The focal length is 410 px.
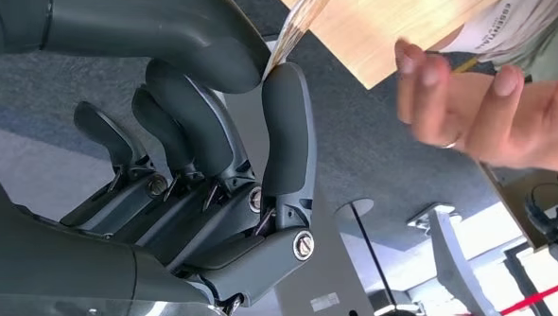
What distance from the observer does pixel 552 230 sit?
5.578 feet

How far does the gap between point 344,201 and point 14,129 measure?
1.91m

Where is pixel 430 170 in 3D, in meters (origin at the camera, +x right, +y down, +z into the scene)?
(1.068, 0.090, 2.793)

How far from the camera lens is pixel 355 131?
82.04 inches

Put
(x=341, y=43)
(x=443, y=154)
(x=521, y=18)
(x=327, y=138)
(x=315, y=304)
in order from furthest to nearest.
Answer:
(x=443, y=154)
(x=327, y=138)
(x=315, y=304)
(x=521, y=18)
(x=341, y=43)

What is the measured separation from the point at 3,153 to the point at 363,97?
1.44 metres

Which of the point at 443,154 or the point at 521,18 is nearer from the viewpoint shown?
the point at 521,18

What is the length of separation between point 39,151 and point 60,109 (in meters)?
0.24

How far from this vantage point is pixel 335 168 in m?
2.33

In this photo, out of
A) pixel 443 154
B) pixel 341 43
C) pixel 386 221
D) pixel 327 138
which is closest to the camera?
pixel 341 43

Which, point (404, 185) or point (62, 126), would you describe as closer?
point (62, 126)

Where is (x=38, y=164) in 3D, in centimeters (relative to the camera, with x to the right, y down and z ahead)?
(-89.7, 2.3, 157.1)

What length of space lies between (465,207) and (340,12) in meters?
3.77

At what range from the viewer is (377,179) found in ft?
8.59

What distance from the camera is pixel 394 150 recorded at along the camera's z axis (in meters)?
2.38

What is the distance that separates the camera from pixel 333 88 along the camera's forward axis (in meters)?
1.75

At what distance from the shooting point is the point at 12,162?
1.52 metres

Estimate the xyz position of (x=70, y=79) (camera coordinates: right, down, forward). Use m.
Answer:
(-0.652, -0.248, 1.316)

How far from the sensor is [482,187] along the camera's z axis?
344.7 centimetres

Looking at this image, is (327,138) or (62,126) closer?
(62,126)

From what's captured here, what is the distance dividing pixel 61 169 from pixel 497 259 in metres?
5.76

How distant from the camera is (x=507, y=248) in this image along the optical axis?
5.62 m

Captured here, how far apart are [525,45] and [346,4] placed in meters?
0.58
